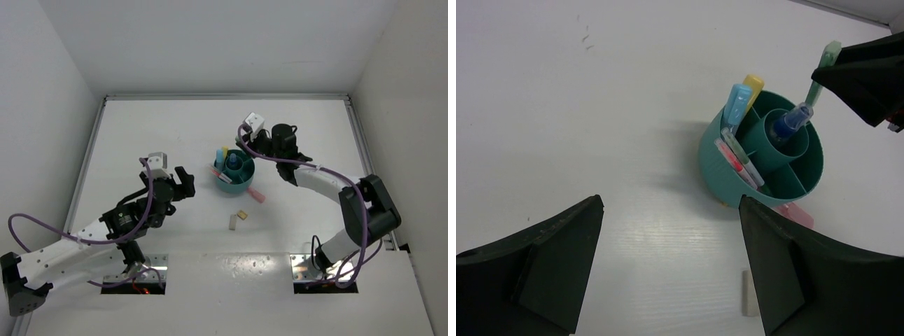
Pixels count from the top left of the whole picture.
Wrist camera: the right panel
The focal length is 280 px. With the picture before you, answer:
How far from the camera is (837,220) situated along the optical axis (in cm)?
43.9

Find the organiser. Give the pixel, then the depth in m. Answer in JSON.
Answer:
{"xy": [764, 150], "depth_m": 0.306}

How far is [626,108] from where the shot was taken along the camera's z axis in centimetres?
38.9

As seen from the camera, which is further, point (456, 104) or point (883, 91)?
point (456, 104)

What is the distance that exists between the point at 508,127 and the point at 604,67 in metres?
0.155

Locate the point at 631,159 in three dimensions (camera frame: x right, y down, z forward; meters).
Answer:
(-0.067, -0.012, 0.366)

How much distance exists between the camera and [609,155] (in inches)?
14.09

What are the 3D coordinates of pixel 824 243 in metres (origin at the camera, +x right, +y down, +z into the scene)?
(0.043, 0.023, 0.082)

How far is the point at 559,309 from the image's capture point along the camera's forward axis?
3.88 inches

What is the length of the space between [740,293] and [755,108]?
24.5cm

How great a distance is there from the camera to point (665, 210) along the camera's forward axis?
356 millimetres

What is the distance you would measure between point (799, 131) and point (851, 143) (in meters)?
0.259

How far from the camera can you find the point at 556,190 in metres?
0.323

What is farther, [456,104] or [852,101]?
[456,104]

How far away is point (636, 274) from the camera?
31.8cm

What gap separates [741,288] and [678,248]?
0.097 metres

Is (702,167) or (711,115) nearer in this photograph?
(702,167)

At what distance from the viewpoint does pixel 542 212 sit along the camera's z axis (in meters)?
0.310
